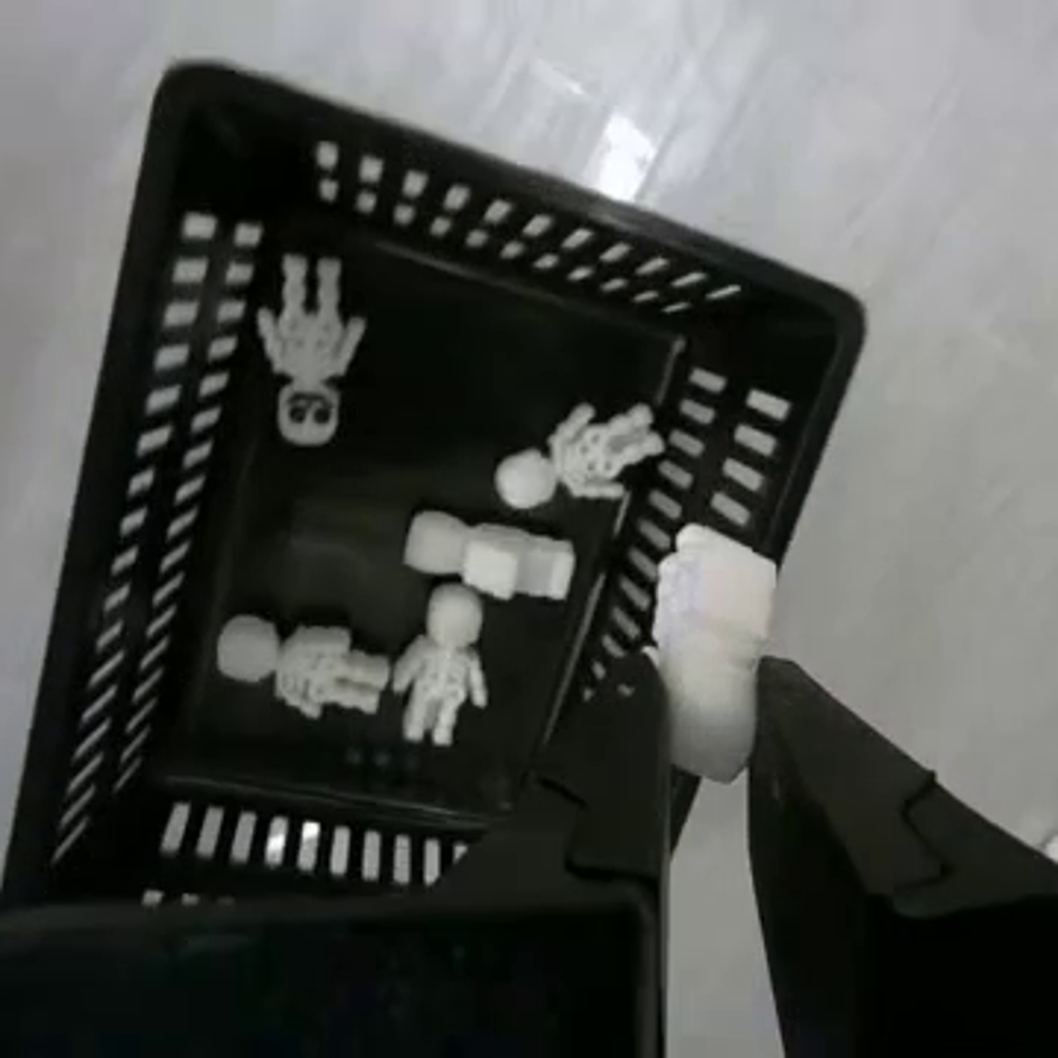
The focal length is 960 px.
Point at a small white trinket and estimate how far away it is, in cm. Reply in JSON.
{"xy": [718, 636], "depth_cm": 10.9}
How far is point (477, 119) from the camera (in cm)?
18.4
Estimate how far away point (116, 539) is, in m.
0.148
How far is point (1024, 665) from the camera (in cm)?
25.5
